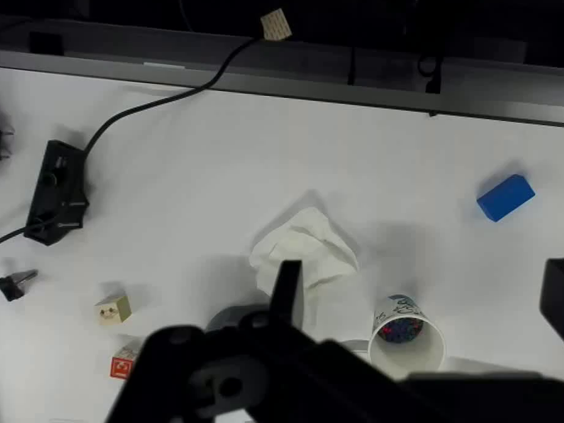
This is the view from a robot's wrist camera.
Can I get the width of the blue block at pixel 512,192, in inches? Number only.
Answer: 1.5
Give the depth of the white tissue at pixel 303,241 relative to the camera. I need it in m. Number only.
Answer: 0.609
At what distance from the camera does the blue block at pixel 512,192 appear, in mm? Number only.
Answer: 569
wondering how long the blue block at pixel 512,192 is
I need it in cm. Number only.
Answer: 6.4
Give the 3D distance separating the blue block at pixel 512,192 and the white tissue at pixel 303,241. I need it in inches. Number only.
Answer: 11.0
